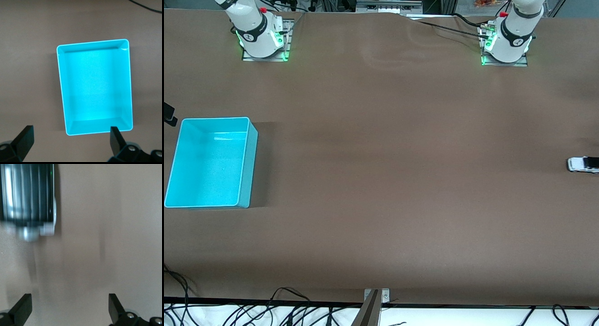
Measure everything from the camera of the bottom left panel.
What's the distance to the jeep @ <29, 199> from the camera position?
=> 12.3 centimeters.
Along the viewing direction, how far away is the spot at <13, 186>?
=> 11.9 centimeters.
Tell me if the spot at <48, 255> is nearer to the camera than 6.5 centimeters. (yes/no)
=> No.
